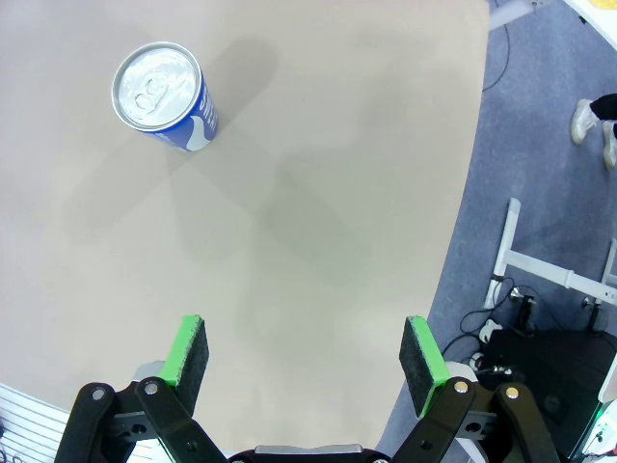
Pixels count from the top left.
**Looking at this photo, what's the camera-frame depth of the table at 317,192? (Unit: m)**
About 0.332 metres.

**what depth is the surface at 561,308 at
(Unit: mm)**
About 1589 millimetres.

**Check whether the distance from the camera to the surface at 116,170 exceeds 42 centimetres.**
No.

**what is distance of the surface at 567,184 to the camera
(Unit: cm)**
About 147.4 centimetres.

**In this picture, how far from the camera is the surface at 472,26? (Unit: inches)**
About 13.2 inches.

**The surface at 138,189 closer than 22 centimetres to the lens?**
No.

